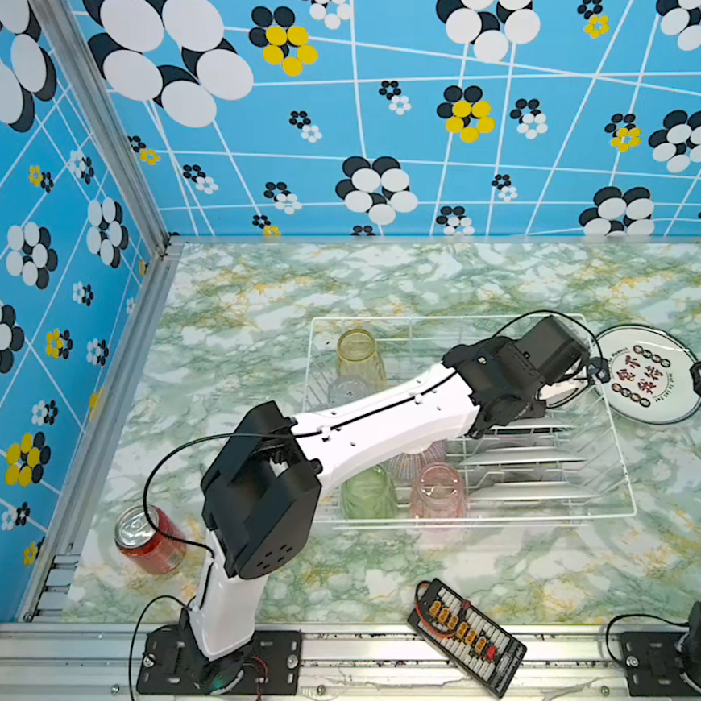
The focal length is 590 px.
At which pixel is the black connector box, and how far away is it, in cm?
(462, 632), 75.4 cm
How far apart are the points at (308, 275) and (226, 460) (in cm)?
69.1
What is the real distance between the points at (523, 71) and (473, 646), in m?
0.85
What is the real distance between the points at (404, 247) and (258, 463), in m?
0.75
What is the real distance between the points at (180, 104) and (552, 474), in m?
0.86
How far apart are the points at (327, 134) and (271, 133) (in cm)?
10.2
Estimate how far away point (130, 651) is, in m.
0.74
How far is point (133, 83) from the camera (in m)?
0.99
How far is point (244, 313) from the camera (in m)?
1.12
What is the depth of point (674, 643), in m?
0.76
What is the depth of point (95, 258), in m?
1.05
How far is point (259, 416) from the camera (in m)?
0.49
